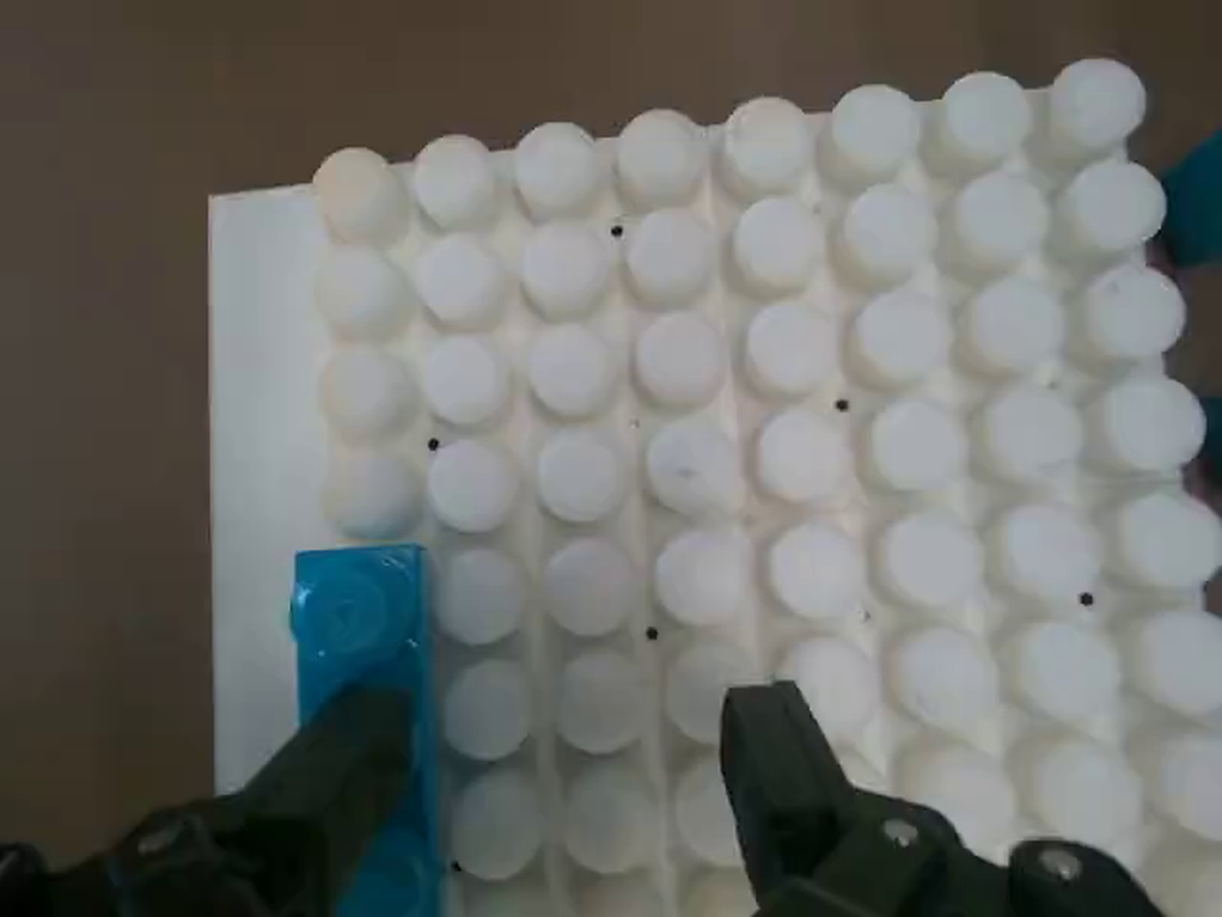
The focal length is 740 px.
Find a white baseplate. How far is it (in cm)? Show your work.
Location: (787, 392)
Opposite edges: (215, 499), (1181, 488)
Size in the image = sqrt((1181 - 215)**2 + (499 - 488)**2) = 966 px
Real size ~ 29.0 cm
Depth = focal length * real size / size in the image = 740 * 29.0 / 966 = 22.2 cm
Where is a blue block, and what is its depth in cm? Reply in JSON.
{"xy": [358, 612], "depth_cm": 17.2}
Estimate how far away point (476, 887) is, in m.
0.202
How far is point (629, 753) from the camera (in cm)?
20.6
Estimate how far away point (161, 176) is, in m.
0.263
